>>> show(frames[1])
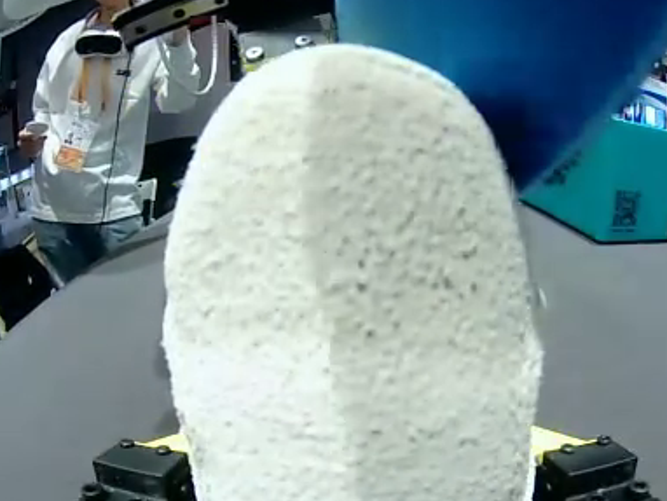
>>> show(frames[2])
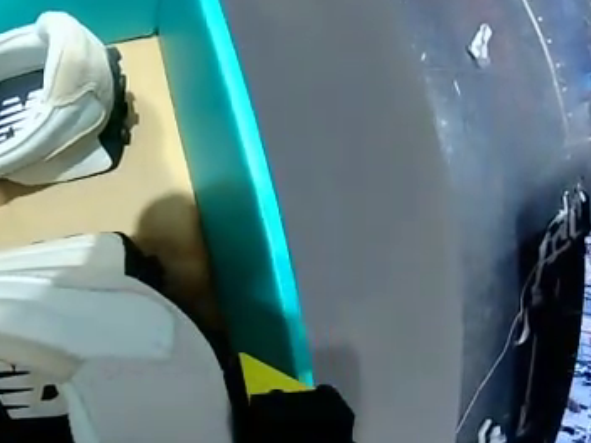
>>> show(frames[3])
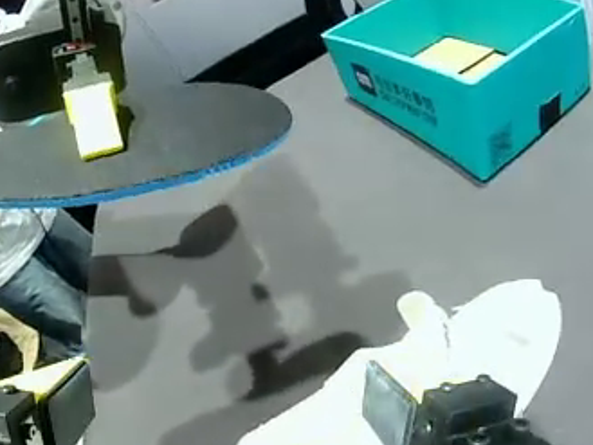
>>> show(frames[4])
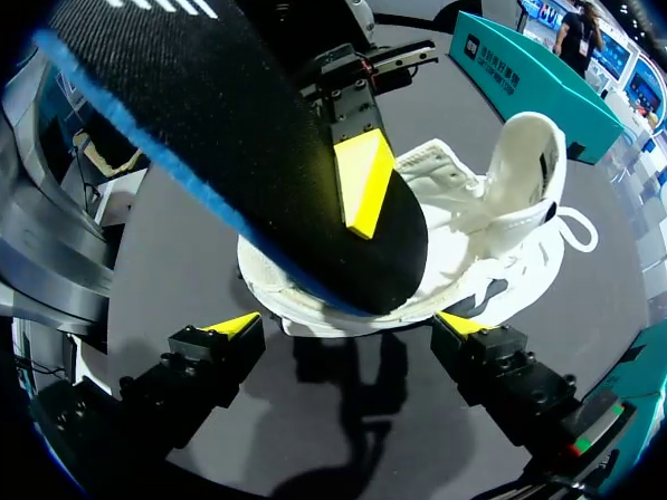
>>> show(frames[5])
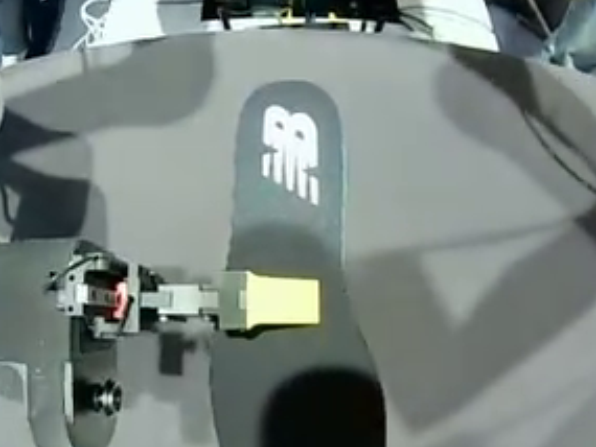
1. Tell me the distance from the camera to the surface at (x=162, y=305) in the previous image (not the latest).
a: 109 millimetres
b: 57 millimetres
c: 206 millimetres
c: 206 millimetres
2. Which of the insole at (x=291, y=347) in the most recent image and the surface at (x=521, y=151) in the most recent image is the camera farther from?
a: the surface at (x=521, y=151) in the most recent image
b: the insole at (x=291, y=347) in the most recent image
a: the surface at (x=521, y=151) in the most recent image
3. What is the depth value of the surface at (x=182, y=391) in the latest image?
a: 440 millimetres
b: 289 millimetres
a: 440 millimetres
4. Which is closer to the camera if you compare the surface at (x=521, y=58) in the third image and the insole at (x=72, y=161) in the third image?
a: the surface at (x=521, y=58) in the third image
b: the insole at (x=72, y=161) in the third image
b: the insole at (x=72, y=161) in the third image
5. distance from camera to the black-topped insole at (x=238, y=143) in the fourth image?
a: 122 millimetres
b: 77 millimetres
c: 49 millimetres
c: 49 millimetres
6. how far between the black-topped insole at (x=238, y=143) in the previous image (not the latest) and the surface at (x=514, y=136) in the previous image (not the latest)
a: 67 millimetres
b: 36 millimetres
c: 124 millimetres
c: 124 millimetres
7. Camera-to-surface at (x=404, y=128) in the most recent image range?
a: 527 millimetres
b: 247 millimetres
a: 527 millimetres
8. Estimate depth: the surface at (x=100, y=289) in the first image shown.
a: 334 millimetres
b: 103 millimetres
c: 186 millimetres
a: 334 millimetres
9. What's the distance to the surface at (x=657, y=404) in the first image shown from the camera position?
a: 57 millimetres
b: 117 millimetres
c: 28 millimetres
b: 117 millimetres
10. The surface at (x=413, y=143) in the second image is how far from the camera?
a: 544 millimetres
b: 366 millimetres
b: 366 millimetres
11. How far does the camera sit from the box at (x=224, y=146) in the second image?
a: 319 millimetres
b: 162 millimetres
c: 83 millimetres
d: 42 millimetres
b: 162 millimetres
